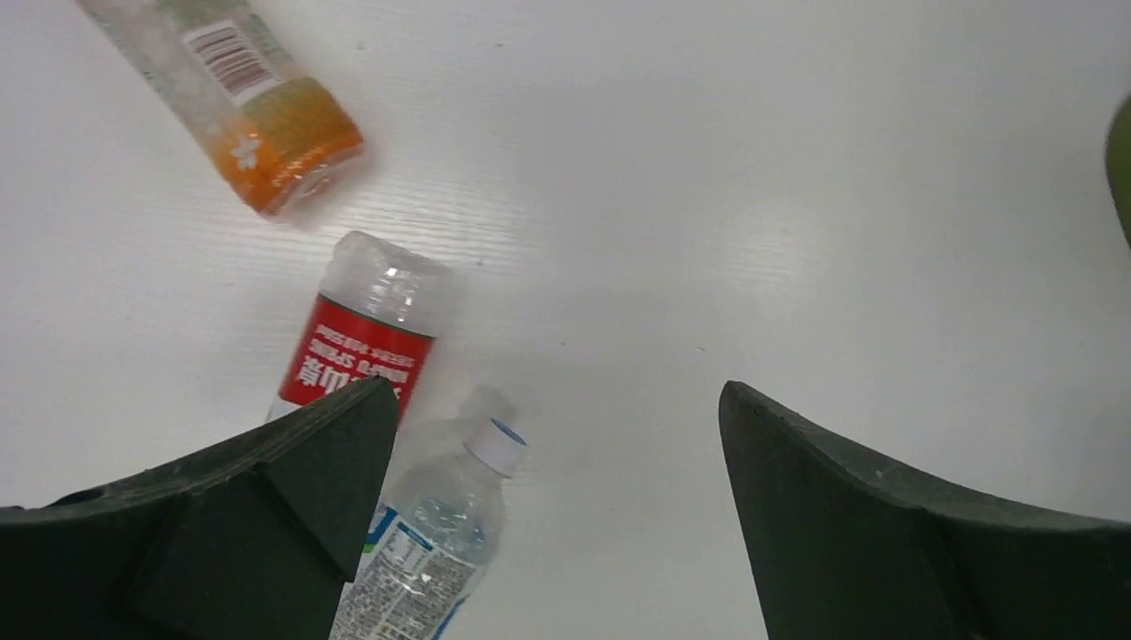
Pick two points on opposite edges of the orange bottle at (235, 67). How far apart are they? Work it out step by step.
True size ≈ 5.6 cm
Opposite edges: (177, 116), (274, 35)
Size in the image = √((274 - 177)² + (116 - 35)²) = 126 px
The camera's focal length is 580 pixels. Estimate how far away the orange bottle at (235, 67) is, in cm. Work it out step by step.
Depth = focal length · true size / size in the image = 580 · 5.6 / 126 = 25.8 cm
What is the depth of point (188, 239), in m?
0.30
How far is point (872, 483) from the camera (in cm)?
8.1
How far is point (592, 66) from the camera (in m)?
0.34
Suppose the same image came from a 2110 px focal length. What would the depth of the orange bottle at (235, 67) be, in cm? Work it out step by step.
Depth = focal length · true size / size in the image = 2110 · 5.6 / 126 = 93.8 cm
